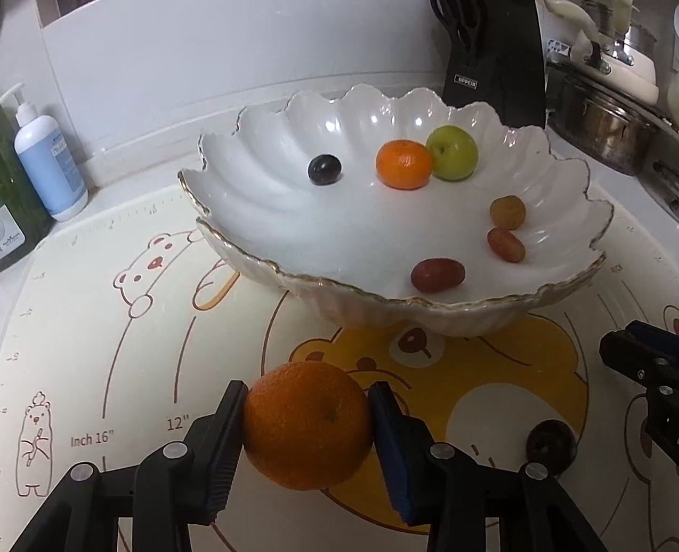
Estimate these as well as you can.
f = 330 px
Point (54, 214) appears at a camera distance of 10.9 inches.
Between point (32, 358) and point (164, 120), the one that comes first in depth is point (32, 358).
Measured in 3D, the distance from point (54, 214) to point (121, 160) is 4.3 inches.
Of the two, point (338, 508) and point (193, 492), the farther is point (338, 508).
Along the camera's viewing axis, point (351, 433) is 3.7 inches out.
